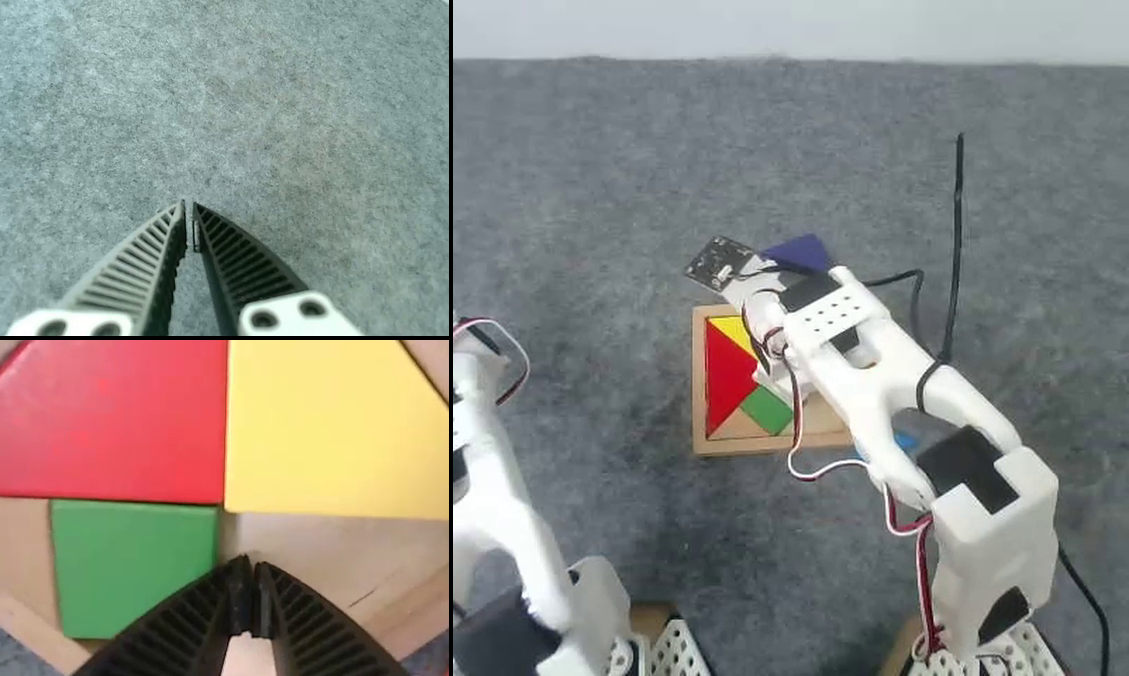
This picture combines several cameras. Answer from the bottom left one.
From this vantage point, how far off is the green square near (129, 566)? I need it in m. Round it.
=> 0.11 meters
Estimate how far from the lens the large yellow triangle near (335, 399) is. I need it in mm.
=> 97 millimeters
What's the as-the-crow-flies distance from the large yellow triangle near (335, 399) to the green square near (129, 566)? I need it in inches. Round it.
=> 2 inches
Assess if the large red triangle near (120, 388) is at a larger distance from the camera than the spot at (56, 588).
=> Nope
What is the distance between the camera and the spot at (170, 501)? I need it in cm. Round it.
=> 11 centimeters
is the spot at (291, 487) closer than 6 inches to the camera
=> Yep
